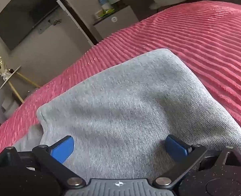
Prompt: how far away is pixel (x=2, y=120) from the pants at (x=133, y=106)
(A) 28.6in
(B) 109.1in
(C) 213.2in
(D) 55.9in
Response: (B)

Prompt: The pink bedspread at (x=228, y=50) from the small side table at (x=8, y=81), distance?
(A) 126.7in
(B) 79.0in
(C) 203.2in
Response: (B)

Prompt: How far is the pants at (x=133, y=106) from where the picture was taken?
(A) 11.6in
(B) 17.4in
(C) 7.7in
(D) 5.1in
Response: (C)

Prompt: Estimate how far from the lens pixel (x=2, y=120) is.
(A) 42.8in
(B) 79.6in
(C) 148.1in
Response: (B)

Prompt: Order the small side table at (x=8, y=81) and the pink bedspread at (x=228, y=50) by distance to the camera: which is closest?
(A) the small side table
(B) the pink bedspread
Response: (B)

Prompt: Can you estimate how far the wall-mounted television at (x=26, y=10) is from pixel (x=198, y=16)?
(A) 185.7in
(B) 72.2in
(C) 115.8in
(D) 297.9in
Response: (B)

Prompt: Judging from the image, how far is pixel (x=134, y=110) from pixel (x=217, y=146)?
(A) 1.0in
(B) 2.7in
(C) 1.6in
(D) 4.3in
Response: (D)

